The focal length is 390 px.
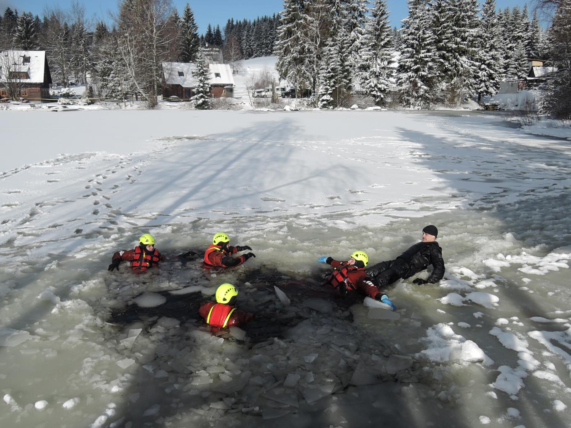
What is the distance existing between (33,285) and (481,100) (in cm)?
6197

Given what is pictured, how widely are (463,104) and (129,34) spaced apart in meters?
41.5

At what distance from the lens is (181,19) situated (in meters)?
69.1

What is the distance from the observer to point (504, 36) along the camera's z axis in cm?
6410

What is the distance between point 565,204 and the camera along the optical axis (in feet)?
28.5

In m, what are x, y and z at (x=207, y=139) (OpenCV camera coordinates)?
(-3.41, -3.24, 16.98)

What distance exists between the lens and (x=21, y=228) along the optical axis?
268 inches

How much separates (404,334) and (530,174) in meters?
10.2

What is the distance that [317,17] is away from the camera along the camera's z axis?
4465 cm

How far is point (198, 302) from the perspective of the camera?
15.2ft

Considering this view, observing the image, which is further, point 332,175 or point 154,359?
point 332,175

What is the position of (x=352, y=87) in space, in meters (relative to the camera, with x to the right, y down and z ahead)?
(7.96, -15.21, 46.72)

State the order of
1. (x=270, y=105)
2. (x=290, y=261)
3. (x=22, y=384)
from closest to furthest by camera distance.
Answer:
(x=22, y=384)
(x=290, y=261)
(x=270, y=105)

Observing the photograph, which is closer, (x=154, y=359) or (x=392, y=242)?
(x=154, y=359)

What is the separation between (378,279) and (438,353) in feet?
4.94

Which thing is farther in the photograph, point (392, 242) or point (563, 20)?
point (563, 20)

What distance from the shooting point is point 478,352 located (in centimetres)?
362

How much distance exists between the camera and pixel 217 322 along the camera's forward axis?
4026 millimetres

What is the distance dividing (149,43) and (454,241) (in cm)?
4253

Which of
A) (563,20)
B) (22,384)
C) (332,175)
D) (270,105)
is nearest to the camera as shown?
(22,384)

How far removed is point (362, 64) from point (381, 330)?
4729cm

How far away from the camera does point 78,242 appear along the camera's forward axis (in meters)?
6.36

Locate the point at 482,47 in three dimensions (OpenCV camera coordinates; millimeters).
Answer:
(25999, -21977, 51609)
